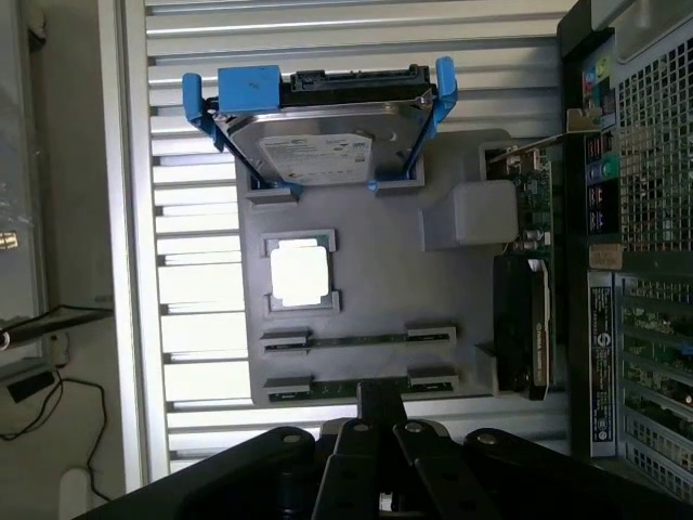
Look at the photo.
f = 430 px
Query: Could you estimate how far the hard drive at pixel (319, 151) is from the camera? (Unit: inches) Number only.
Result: 9.4
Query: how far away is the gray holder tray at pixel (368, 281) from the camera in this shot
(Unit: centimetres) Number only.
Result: 33.4
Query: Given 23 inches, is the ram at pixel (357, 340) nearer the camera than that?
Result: yep
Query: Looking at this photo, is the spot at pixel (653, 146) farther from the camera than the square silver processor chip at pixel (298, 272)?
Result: nope
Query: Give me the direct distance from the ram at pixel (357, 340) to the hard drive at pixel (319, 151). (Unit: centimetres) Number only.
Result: 15.6
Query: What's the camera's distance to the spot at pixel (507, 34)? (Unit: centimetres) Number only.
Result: 33.8
